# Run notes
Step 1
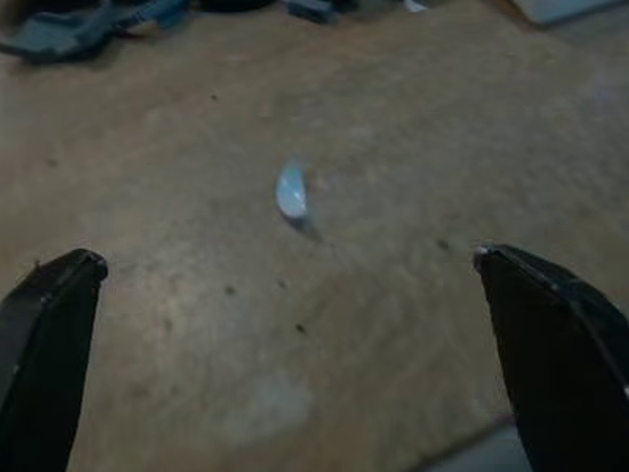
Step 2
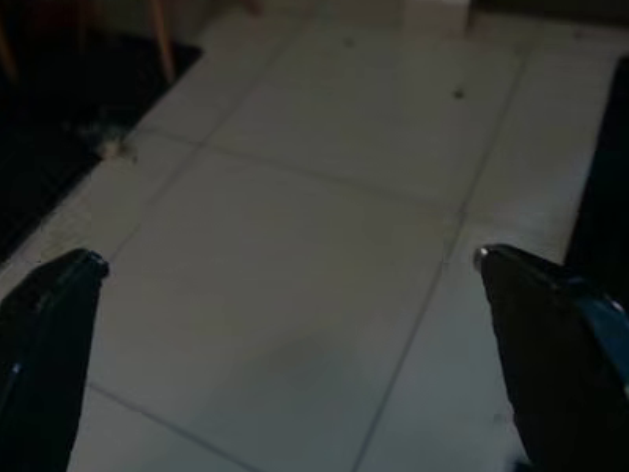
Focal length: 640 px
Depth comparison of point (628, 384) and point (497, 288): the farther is point (497, 288).
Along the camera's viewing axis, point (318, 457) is 935 mm out.
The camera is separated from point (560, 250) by 1125 mm.
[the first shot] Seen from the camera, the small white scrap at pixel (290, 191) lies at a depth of 272 mm.
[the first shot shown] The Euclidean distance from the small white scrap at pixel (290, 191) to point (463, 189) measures 70 mm.
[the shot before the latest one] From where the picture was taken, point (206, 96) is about 337 mm away.
